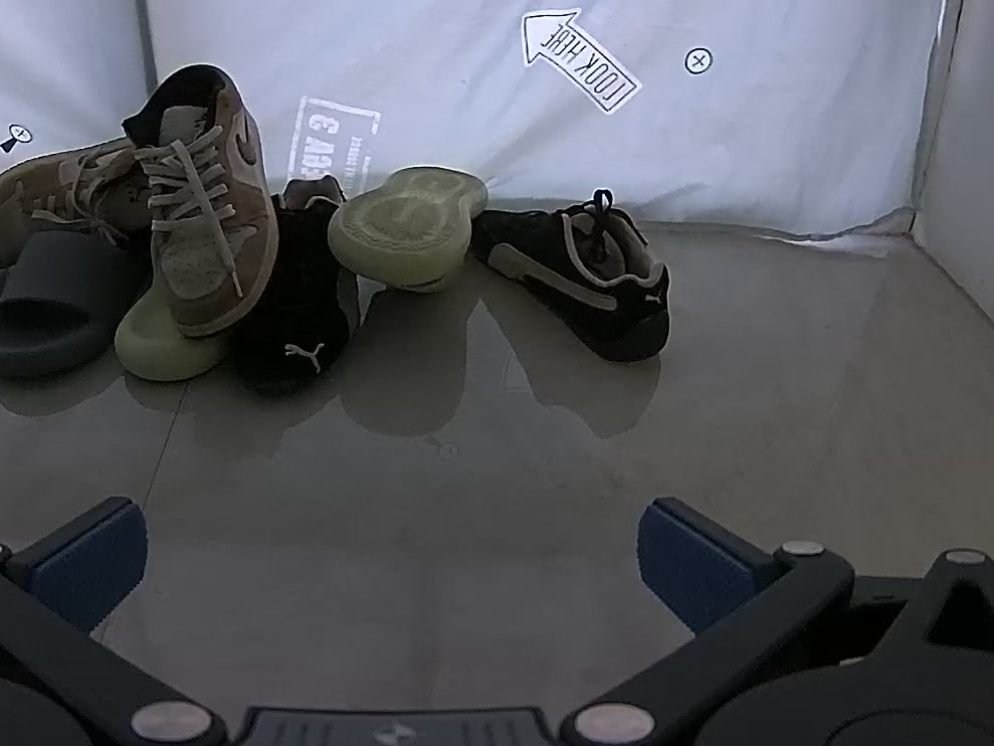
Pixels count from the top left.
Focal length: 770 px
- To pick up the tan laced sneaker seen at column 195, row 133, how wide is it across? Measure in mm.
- 94 millimeters.
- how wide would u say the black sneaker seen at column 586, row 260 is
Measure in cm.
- 10.1 centimeters.
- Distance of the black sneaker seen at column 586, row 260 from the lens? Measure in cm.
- 58.8 centimeters.
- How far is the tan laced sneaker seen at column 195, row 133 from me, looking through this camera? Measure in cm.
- 59.3 centimeters.
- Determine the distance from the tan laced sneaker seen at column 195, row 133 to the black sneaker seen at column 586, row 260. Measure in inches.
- 13.0 inches.
